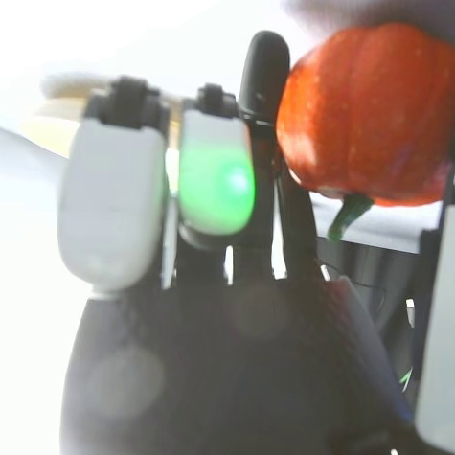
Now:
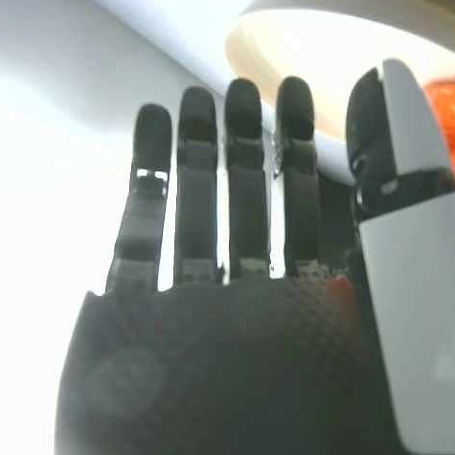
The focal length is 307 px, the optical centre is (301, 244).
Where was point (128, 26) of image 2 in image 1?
out of view
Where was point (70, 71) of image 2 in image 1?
out of view
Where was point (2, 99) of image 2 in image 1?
out of view
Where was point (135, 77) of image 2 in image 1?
out of view
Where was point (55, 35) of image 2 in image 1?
out of view
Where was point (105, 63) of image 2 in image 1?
out of view
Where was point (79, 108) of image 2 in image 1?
out of view
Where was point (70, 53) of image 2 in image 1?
out of view
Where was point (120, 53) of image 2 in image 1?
out of view
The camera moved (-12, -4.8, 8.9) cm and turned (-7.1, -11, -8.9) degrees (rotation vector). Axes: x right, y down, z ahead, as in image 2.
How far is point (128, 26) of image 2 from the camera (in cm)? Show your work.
Same point in image 1: out of view, so can't triangulate
Depth ≈ 23.1 cm
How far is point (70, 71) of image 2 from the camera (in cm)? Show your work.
Same point in image 1: out of view, so can't triangulate
Depth ≈ 22.2 cm
